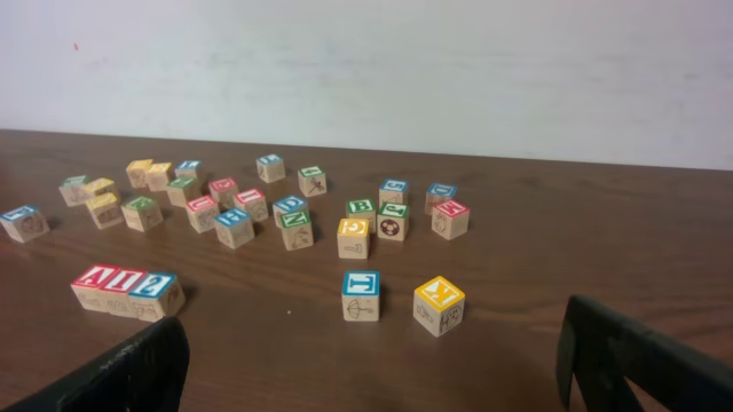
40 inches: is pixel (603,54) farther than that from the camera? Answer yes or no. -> no
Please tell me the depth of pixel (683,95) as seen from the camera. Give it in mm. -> approximately 489 millimeters
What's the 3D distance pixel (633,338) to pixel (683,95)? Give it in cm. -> approximately 58.9 centimeters
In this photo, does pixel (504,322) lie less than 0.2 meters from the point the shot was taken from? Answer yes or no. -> no
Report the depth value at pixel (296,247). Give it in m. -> approximately 0.401 meters
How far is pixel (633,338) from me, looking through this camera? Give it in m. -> approximately 0.069 meters
